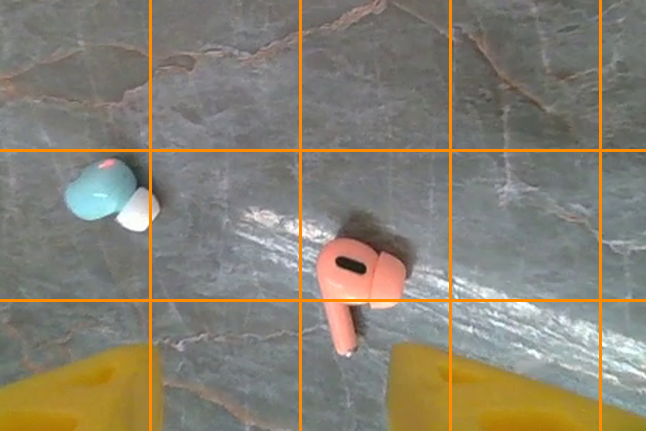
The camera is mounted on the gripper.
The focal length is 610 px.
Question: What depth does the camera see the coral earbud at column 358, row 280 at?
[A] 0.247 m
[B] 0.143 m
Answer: B

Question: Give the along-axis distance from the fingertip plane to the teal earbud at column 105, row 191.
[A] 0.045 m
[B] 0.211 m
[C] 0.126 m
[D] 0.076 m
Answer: D

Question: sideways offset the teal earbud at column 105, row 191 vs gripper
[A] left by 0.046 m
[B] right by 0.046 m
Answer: A

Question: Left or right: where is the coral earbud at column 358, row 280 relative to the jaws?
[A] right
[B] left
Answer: A

